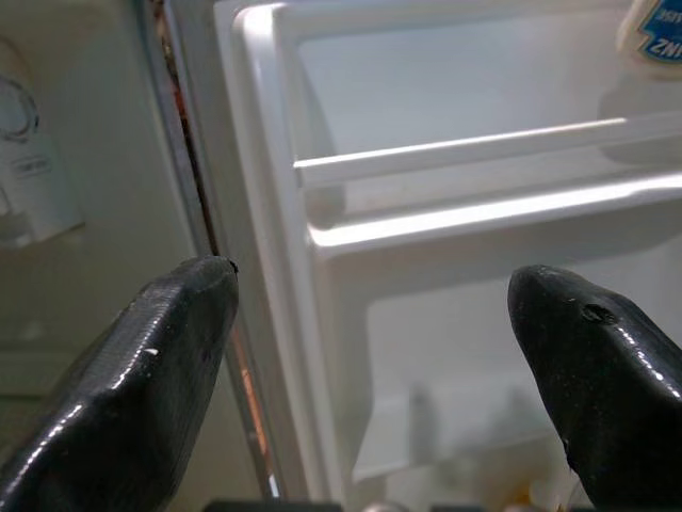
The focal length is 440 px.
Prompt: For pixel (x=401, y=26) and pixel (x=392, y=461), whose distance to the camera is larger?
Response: pixel (x=392, y=461)

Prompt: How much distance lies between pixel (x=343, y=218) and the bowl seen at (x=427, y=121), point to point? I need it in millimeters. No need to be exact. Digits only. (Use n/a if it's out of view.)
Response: n/a

